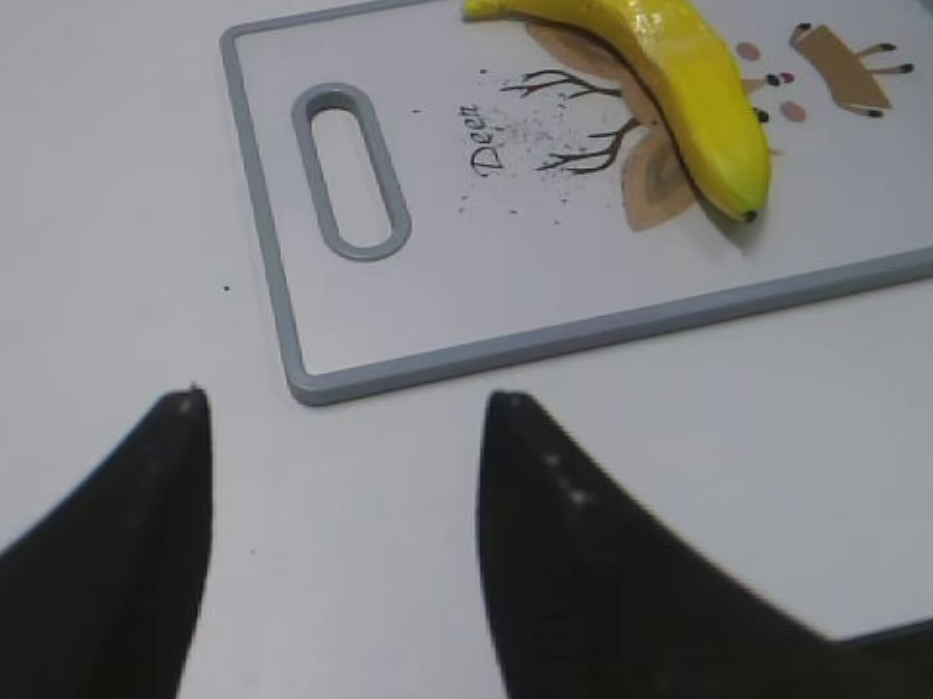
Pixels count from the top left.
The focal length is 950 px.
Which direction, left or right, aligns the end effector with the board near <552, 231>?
Right.
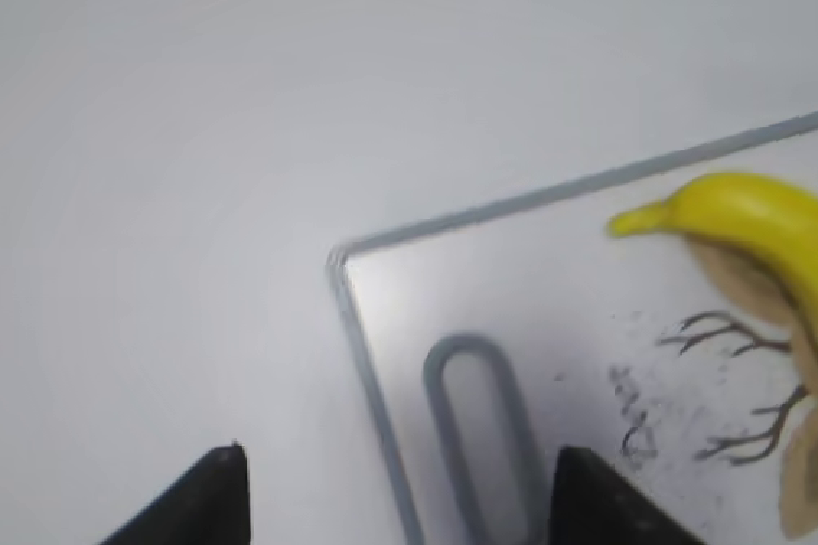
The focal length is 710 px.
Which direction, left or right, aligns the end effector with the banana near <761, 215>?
Right.
